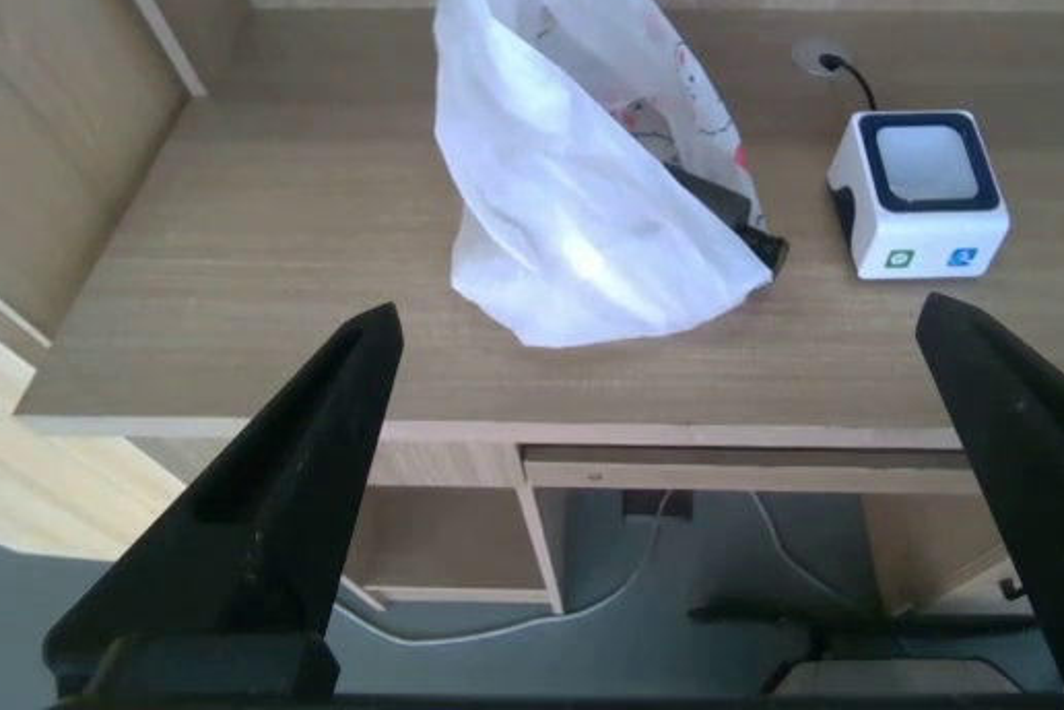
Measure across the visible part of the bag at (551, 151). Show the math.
True size: about 20.6 cm
Edge pixels: (449, 163), (736, 131)
Size in the image = sqrt((736 - 449)^2 + (163 - 131)^2) = 289 px
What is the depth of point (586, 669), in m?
0.995
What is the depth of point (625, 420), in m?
0.432
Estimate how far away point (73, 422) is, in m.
0.441
